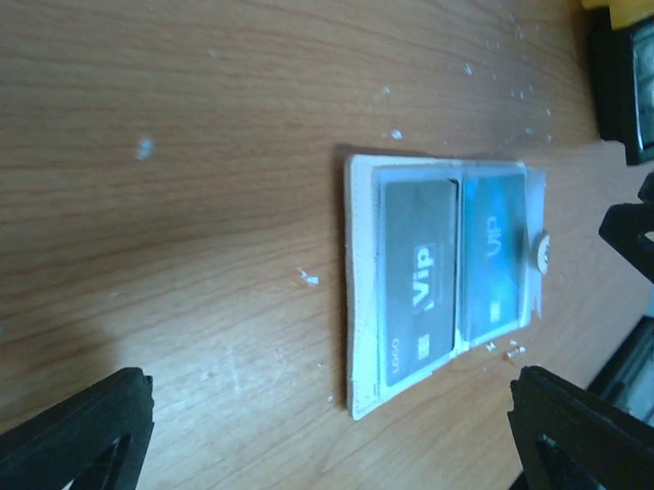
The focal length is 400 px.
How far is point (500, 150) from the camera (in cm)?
23.2
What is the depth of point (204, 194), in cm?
11.5
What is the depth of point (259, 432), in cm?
13.6
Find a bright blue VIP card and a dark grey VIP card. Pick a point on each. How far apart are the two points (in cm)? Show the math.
Bright blue VIP card: at (494, 199), depth ≈ 21.0 cm
Dark grey VIP card: at (419, 209), depth ≈ 16.9 cm
Gap across the image ≈ 5.0 cm
Depth gap = 21.0 − 16.9 = 4.1 cm
Straight-line distance = √(gap across the image² + depth gap²) = √(5.0² + 4.1²) = 6.5 cm
